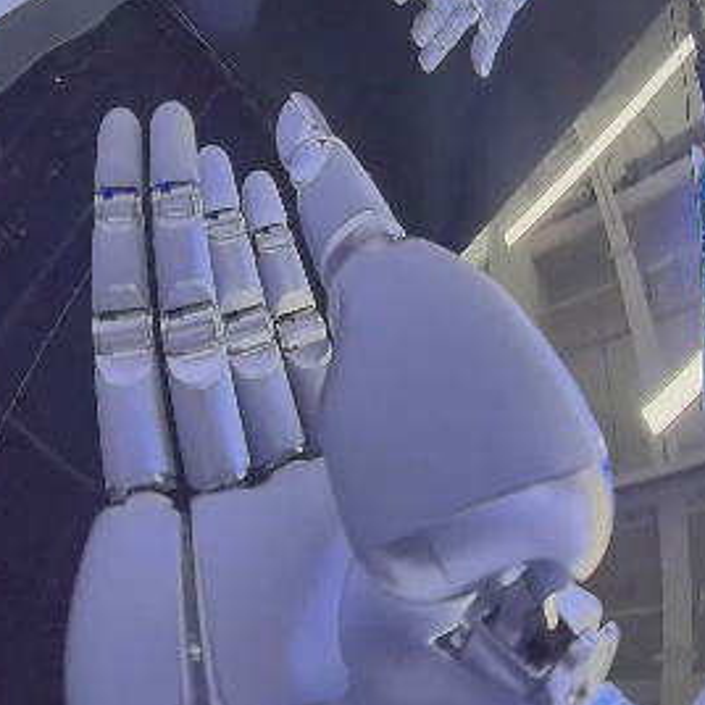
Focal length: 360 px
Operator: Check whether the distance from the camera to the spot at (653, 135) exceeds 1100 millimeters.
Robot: yep
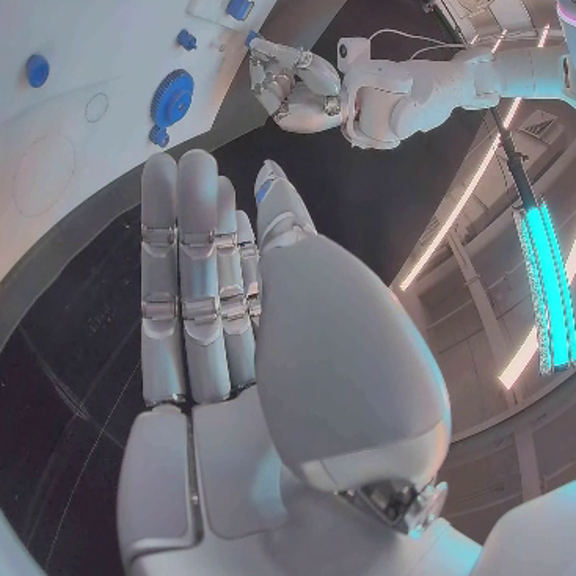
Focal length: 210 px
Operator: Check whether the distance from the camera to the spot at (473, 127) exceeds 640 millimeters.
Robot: yep
